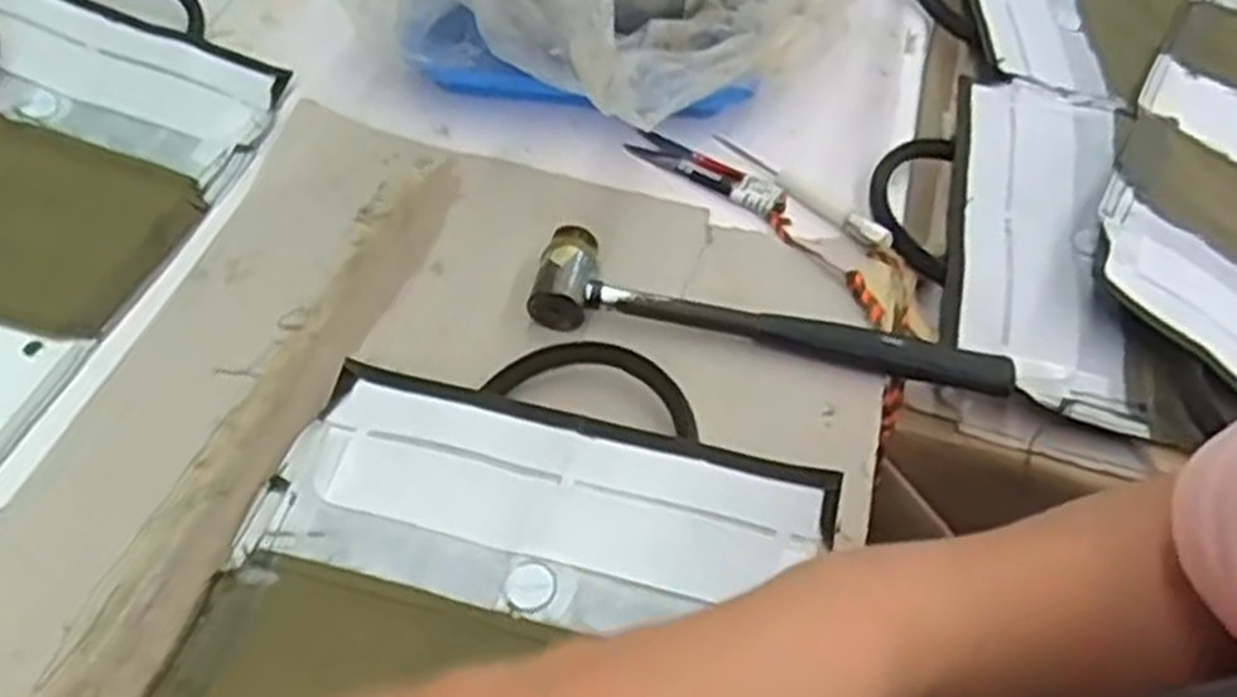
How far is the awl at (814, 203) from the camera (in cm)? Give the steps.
Edges: (714, 137), (891, 247)
Physical span parallel to the image plane ≈ 12.0 cm
Apparent span = √((891 − 714)² + (247 − 137)²) = 208 px
Focal length ≈ 1000 px
Distance = focal length × physical span / apparent span = 1000 × 12.0 / 208 = 57.7 cm
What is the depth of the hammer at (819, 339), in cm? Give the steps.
Edges: (531, 291), (1013, 363)
Physical span parallel to the image plane ≈ 24.6 cm
Apparent span = √((1013 − 531)² + (363 − 291)²) = 487 px
Distance = focal length × physical span / apparent span = 1000 × 24.6 / 487 = 50.5 cm
